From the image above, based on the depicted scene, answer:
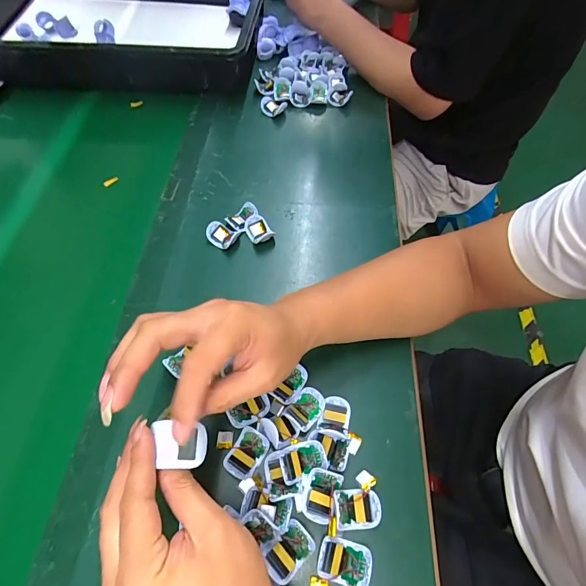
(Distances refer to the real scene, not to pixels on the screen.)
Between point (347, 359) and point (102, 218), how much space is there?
696mm

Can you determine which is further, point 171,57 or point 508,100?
point 508,100

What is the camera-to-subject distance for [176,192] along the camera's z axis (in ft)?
1.753

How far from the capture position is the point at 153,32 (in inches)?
35.58

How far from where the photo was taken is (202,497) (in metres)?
0.232

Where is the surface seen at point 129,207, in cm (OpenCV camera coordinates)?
(-37.0, -19.3, 82.8)

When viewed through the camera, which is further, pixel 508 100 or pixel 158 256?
pixel 508 100

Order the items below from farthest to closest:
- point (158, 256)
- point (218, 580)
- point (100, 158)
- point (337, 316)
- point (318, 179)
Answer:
point (100, 158)
point (318, 179)
point (158, 256)
point (337, 316)
point (218, 580)

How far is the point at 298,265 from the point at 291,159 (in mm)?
205

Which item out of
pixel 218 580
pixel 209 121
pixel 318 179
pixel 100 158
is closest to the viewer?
pixel 218 580

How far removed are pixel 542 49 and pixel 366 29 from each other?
0.290 meters

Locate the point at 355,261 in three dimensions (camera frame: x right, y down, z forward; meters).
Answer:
(0.080, -0.041, 0.470)

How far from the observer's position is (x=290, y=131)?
626 mm

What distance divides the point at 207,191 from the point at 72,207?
455 millimetres

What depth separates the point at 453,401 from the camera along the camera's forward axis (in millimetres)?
536

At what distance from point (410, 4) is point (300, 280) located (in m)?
0.828

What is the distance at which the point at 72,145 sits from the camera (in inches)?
28.89

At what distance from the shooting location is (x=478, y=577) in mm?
408

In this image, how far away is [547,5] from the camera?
1.729 ft

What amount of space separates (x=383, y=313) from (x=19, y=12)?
1.063 metres

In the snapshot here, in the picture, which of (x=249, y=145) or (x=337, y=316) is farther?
(x=249, y=145)

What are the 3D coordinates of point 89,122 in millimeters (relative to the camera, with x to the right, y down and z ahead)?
(-388, -326, 699)

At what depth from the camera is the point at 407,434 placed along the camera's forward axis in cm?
35.7
